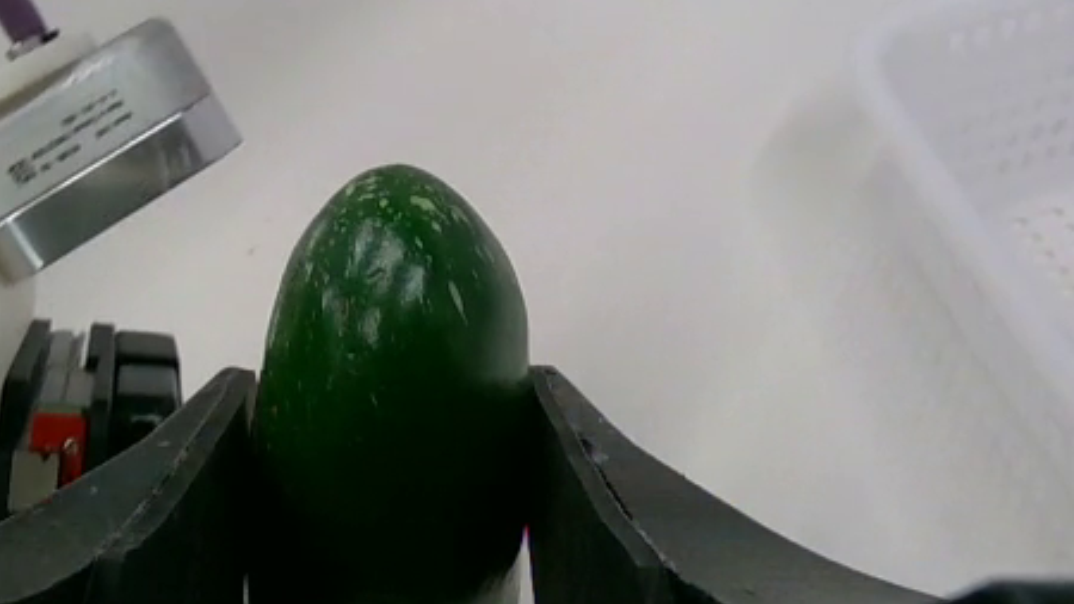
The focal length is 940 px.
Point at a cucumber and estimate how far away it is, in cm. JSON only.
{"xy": [397, 397], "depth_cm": 11.3}
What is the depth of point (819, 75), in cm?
48.3
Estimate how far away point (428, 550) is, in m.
0.118
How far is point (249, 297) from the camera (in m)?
0.463
